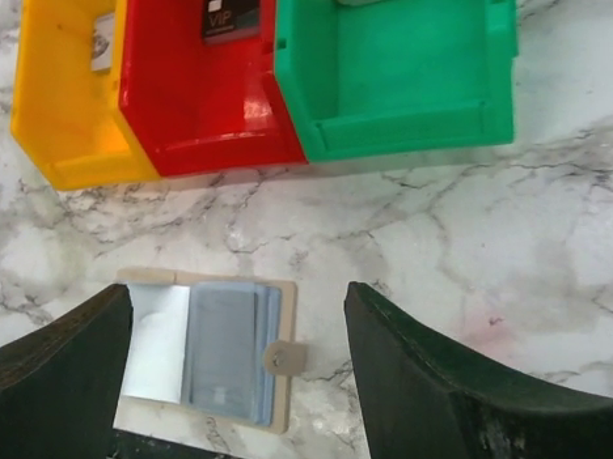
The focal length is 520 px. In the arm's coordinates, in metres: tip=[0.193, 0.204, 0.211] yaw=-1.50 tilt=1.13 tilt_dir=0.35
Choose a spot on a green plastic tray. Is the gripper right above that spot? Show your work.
Green plastic tray: pixel (406, 73)
Where the gripper would land: (412, 310)
Offset right in the picture ≈ 0.009 m
Offset up in the picture ≈ 0.153 m
Picture right, in the arm's axes = (cos(yaw), sin(yaw)) = (cos(-1.50), sin(-1.50)) = (0.071, -0.997)
Picture up, in the arm's axes = (-sin(yaw), cos(yaw)) = (0.997, 0.071)
Move = offset right * picture right + offset up * picture up = 0.009 * (0.071, -0.997) + 0.153 * (0.997, 0.071) = (0.153, 0.002) m
Target = tip + move = (0.193, 0.204) + (0.153, 0.002) = (0.346, 0.206) m
Distance to move = sqrt(0.153^2 + 0.002^2) = 0.153 m
Lined up (within 0.02 m)? 0.153 >= 0.02, so no
